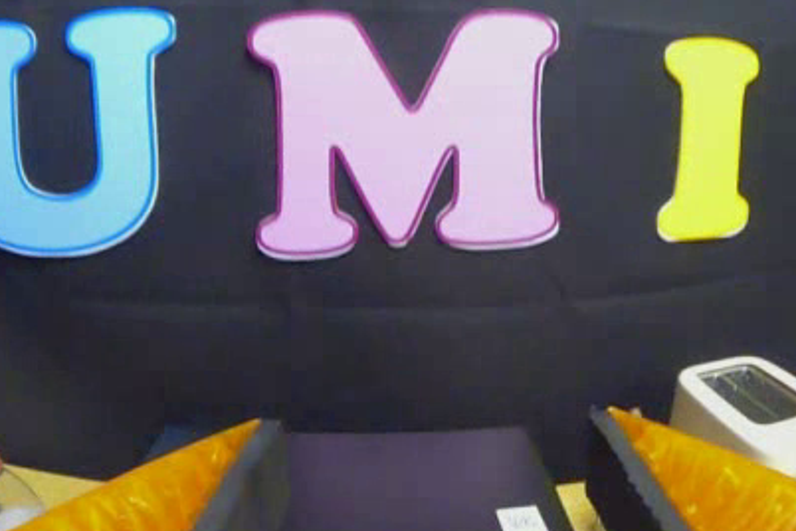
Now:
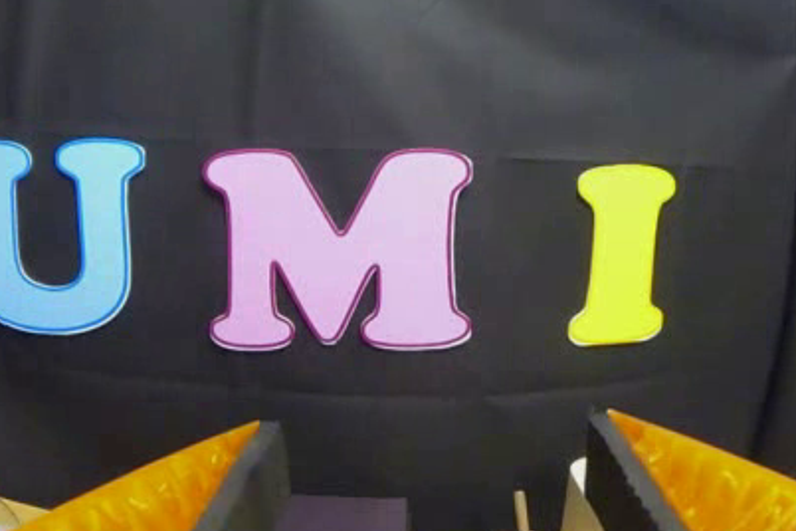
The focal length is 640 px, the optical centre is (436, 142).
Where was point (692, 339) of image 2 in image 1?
[775, 236]
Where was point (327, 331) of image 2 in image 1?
[396, 230]
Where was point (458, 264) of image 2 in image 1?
[544, 144]
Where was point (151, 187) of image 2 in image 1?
[183, 63]
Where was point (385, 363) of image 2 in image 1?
[462, 266]
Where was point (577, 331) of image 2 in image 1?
[665, 224]
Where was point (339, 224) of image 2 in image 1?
[410, 98]
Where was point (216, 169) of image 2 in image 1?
[263, 37]
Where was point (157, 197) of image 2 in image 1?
[190, 75]
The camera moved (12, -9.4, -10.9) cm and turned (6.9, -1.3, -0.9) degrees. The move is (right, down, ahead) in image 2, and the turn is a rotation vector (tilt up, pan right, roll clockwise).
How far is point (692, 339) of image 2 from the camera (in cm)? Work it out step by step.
Same point in image 1: (775, 236)
Lens distortion: too large to triangulate
Depth ≈ 94.4 cm
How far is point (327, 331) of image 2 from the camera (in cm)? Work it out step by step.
Same point in image 1: (396, 230)
Lens distortion: too large to triangulate
Depth ≈ 85.2 cm
